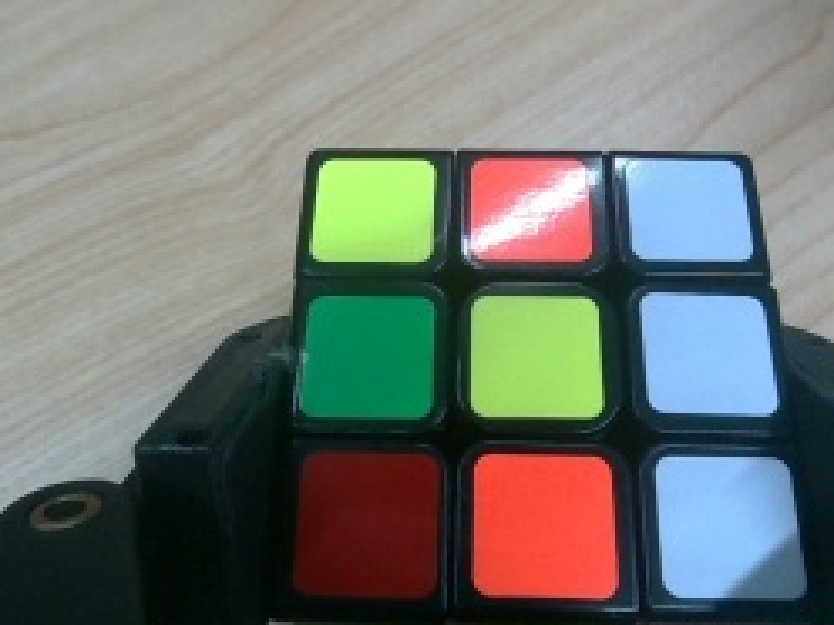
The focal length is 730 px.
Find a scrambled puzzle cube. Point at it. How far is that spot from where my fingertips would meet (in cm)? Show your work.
Where the fingertips would meet: at (516, 395), depth: about 11.4 cm
Scrambled puzzle cube: at (546, 384), depth: about 8.7 cm
Ahead = object depth - fingertip depth = 8.7 - 11.4 = -2.7 cm
Right of the fingertips: about 0.1 cm
Down from the fingertips: about -0.3 cm
Total distance = sqrt(ahead^2 + right^2 + down^2) = sqrt((-2.7)^2 + 0.1^2 + (-0.3)^2) = 2.7 cm
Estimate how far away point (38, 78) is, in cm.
17.6
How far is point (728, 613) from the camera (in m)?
0.078
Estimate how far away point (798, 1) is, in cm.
18.7
